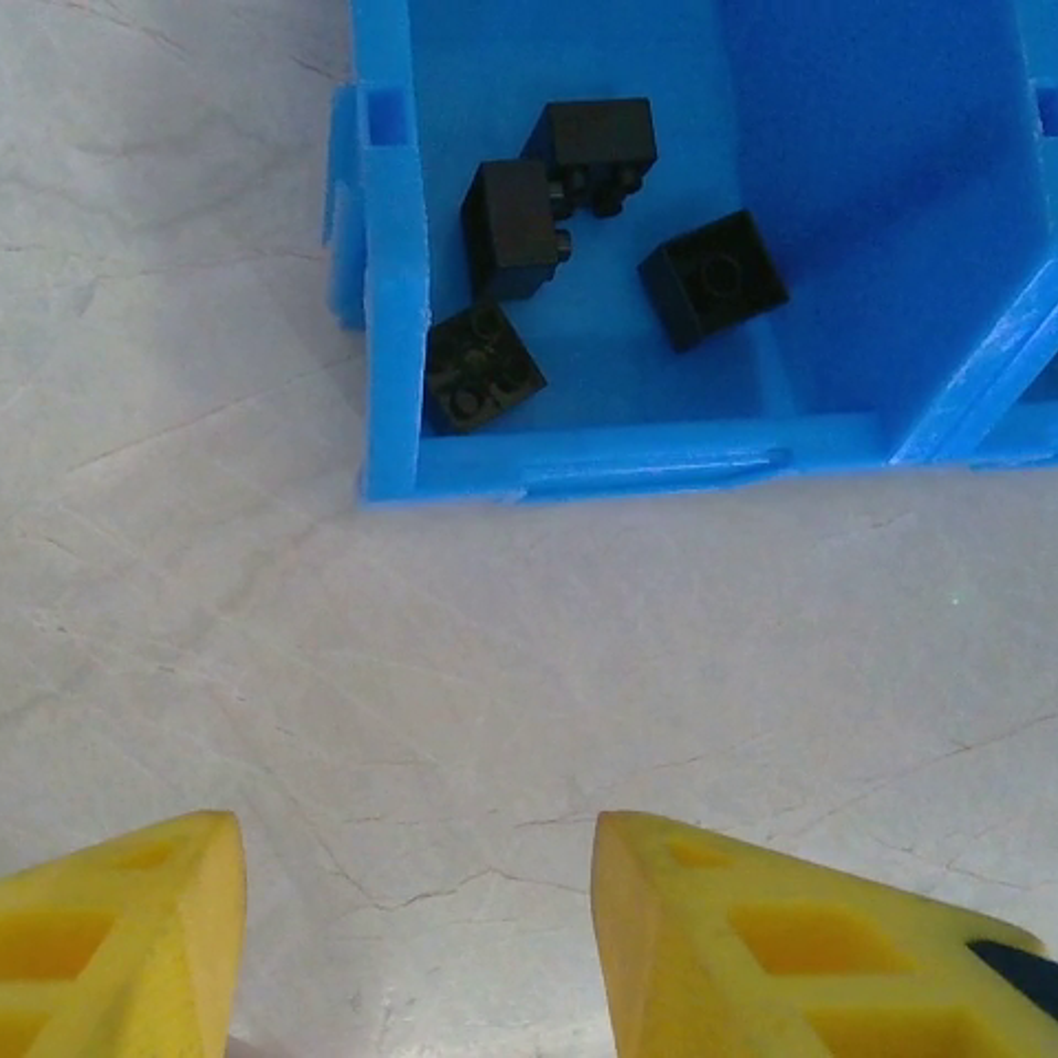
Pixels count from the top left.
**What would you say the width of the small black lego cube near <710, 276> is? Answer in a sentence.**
Edge to edge, the small black lego cube near <710, 276> spans 3.6 cm.

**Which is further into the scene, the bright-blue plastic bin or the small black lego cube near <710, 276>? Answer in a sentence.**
In terms of distance to the camera, between the bright-blue plastic bin and the small black lego cube near <710, 276> the larger belongs to the small black lego cube.

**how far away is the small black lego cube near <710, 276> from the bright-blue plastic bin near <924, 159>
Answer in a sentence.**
Going straight from the bright-blue plastic bin near <924, 159> to the small black lego cube near <710, 276> covers 7.0 cm.

